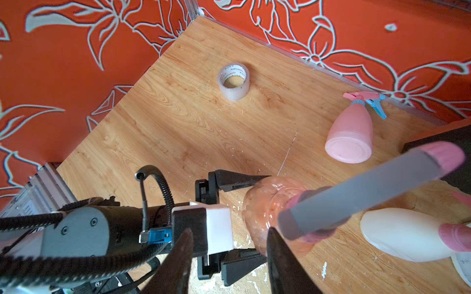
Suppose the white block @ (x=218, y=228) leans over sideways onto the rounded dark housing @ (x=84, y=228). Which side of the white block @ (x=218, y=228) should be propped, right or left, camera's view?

left

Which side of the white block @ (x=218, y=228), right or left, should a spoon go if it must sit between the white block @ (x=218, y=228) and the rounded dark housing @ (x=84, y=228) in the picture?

left

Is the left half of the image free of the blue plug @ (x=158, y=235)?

no

